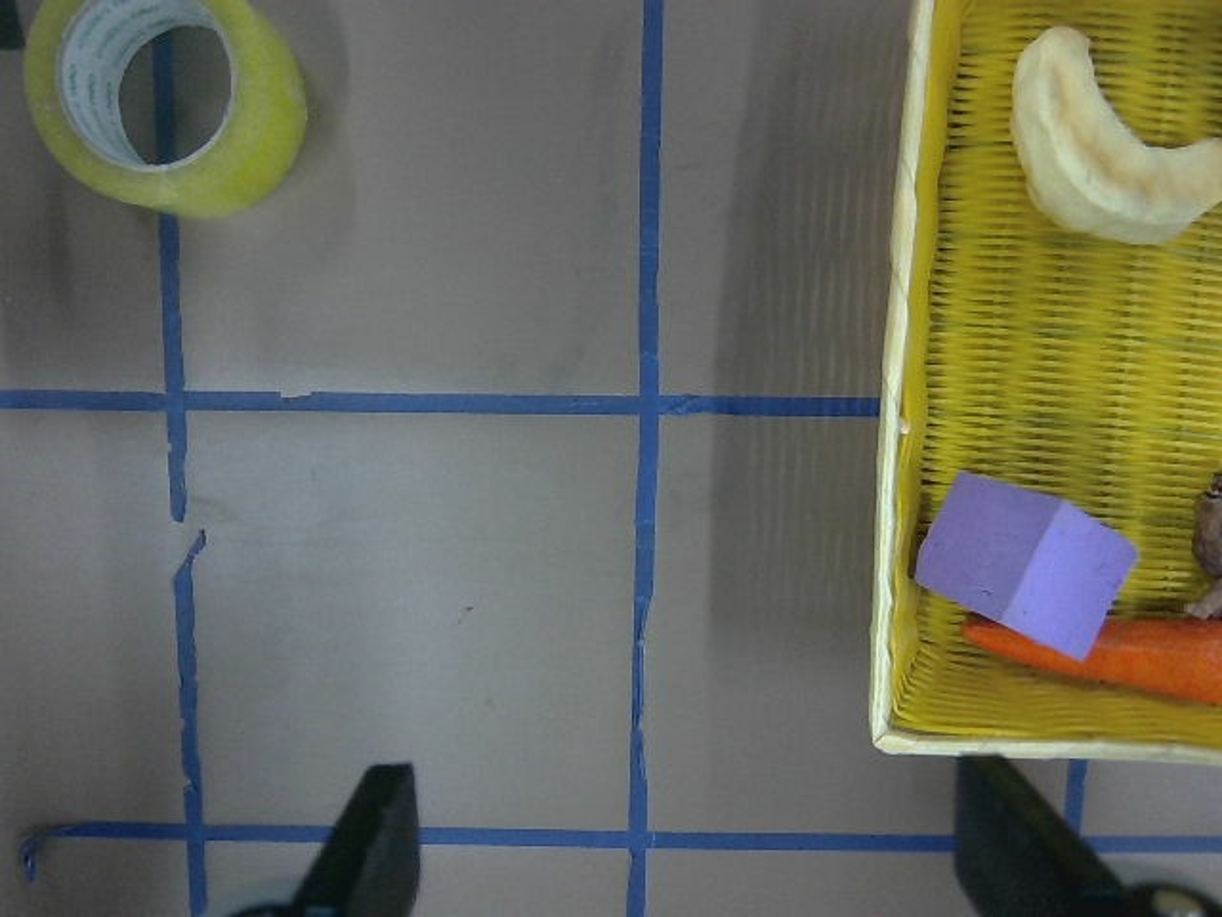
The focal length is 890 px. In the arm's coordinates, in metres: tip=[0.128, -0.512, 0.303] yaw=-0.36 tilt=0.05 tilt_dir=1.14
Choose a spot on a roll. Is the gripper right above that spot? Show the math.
Roll: pixel (83, 42)
Going straight down, the gripper lands at: (641, 539)
Offset right in the picture ≈ -0.251 m
Offset up in the picture ≈ 0.240 m
Picture right, in the arm's axes = (cos(yaw), sin(yaw)) = (cos(-0.36), sin(-0.36)) = (0.936, -0.352)
Picture up, in the arm's axes = (-sin(yaw), cos(yaw)) = (0.352, 0.936)
Move = offset right · picture right + offset up · picture up = -0.251 · (0.936, -0.352) + 0.240 · (0.352, 0.936) = (-0.150, 0.313) m
New position = tip + move = (0.128, -0.512) + (-0.150, 0.313) = (-0.022, -0.199) m
Distance to move = √((-0.150)² + 0.313²) = 0.347 m
Lined up (within 0.02 m)? 0.347 ≥ 0.02, so no
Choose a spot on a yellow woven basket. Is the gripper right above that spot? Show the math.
Yellow woven basket: pixel (1054, 358)
Going straight down, the gripper lands at: (641, 539)
Offset right in the picture ≈ 0.209 m
Offset up in the picture ≈ 0.089 m
Picture right, in the arm's axes = (cos(yaw), sin(yaw)) = (cos(-0.36), sin(-0.36)) = (0.936, -0.352)
Picture up, in the arm's axes = (-sin(yaw), cos(yaw)) = (0.352, 0.936)
Move = offset right · picture right + offset up · picture up = 0.209 · (0.936, -0.352) + 0.089 · (0.352, 0.936) = (0.227, 0.010) m
New position = tip + move = (0.128, -0.512) + (0.227, 0.010) = (0.355, -0.502) m
Distance to move = √(0.227² + 0.010²) = 0.227 m
Lined up (within 0.02 m)? 0.227 ≥ 0.02, so no
